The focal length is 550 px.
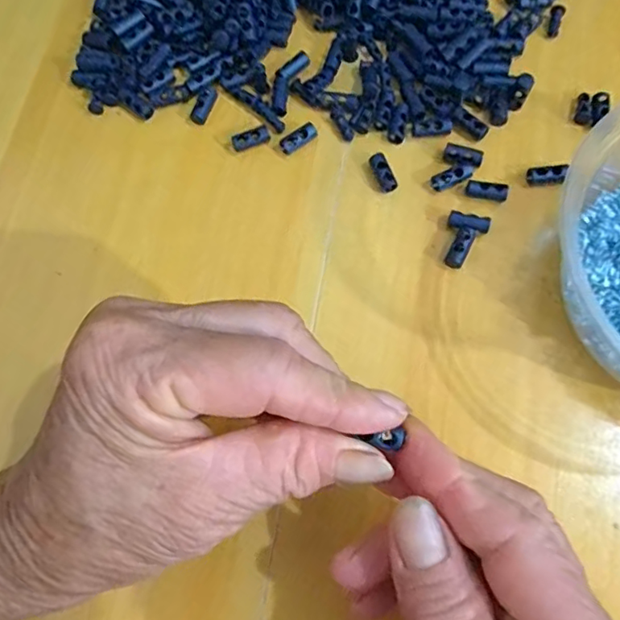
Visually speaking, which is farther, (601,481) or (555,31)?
(555,31)

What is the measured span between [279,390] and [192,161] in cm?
16.4

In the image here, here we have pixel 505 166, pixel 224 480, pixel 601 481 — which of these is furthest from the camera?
pixel 505 166

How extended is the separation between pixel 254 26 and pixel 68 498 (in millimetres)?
233

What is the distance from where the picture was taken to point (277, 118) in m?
0.270

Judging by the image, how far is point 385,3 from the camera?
0.278 metres

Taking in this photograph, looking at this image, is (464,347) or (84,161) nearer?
(464,347)

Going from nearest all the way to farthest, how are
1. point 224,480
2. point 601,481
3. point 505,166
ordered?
point 224,480
point 601,481
point 505,166

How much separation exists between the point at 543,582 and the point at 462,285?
0.439ft

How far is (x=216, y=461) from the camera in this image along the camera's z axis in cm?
15.0

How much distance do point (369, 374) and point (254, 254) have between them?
0.075 meters

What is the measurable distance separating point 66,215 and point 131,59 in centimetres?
8.6

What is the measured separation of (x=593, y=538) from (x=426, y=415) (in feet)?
0.253

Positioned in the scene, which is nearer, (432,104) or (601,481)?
(601,481)

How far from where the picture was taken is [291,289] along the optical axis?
0.246m

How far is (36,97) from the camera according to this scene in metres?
0.281

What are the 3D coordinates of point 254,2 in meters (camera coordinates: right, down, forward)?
(-0.028, -0.155, 0.277)

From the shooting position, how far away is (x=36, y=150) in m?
0.271

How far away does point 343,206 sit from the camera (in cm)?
25.8

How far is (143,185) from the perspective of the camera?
0.265m

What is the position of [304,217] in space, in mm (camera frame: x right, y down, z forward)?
(-2, -43, 256)

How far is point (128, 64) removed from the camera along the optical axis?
27.5 cm

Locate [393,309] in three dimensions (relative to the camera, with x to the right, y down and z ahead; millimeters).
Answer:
(37, 0, 242)
